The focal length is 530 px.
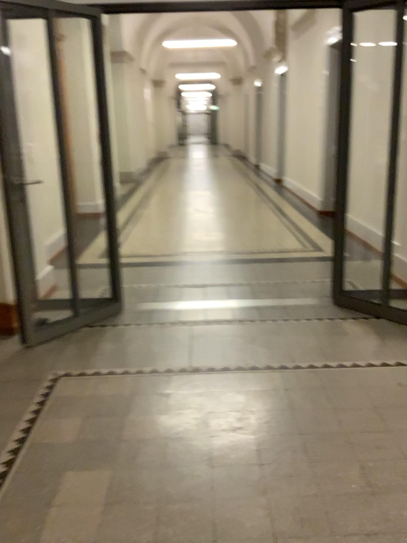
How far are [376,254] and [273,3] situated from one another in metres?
2.49

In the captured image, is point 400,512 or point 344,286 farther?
point 344,286

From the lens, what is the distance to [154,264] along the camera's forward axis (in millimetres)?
4955

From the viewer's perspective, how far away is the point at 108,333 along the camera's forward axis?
3526mm

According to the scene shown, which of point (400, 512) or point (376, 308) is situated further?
point (376, 308)

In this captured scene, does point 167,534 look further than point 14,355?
No

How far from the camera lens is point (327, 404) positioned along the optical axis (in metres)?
2.60

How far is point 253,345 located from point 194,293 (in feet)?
3.39

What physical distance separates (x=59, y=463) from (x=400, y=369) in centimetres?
183

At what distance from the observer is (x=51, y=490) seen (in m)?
2.06

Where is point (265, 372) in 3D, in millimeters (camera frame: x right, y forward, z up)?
(343, 2937, -555)

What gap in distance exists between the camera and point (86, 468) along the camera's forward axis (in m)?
2.19

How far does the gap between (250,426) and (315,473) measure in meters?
0.41

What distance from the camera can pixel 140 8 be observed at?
11.4 feet

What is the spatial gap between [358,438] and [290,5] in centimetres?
282

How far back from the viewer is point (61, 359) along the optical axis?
3158mm

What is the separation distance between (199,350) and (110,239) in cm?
113

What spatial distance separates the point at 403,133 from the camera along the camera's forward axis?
13.6 ft

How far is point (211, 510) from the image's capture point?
1.94 meters

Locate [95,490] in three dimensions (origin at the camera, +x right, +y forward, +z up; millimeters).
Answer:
(-412, 2060, -838)

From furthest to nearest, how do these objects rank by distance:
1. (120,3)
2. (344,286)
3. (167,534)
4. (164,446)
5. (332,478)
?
1. (344,286)
2. (120,3)
3. (164,446)
4. (332,478)
5. (167,534)

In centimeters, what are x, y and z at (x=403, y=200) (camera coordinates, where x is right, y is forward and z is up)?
(162, 426, 58)

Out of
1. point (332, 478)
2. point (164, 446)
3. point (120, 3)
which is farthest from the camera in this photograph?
point (120, 3)
